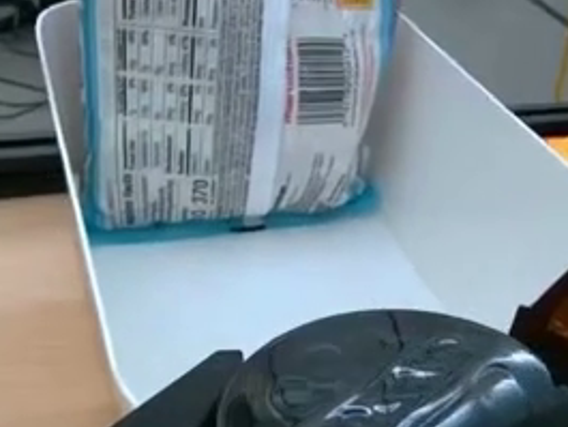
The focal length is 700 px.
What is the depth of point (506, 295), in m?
0.227
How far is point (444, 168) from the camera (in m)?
0.254
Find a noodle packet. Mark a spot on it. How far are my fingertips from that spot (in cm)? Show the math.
Where the fingertips would meet: at (376, 370), depth ≈ 11.0 cm
Noodle packet: at (232, 39), depth ≈ 22.5 cm
Ahead = object depth − fingertip depth = 22.5 − 11.0 = 11.5 cm
Right of the fingertips ≈ -3.6 cm
Down from the fingertips ≈ -8.7 cm
Straight-line distance = √(ahead² + right² + down²) = √(11.5² + (-3.6)² + (-8.7)²) = 14.9 cm
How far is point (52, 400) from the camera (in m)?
0.208
